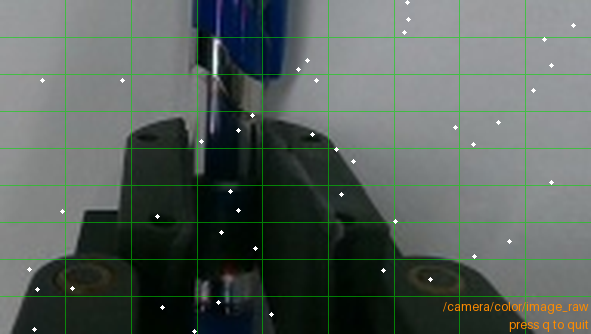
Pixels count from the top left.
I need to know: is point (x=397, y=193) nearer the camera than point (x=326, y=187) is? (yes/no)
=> no
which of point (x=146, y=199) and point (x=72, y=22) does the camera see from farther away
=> point (x=72, y=22)
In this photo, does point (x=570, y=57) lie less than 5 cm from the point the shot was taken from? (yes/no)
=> no
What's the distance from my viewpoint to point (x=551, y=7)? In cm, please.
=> 10.1
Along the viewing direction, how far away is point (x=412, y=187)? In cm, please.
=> 10.5
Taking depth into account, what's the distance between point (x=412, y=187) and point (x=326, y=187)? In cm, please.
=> 2.9
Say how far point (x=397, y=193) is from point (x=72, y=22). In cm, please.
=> 6.0
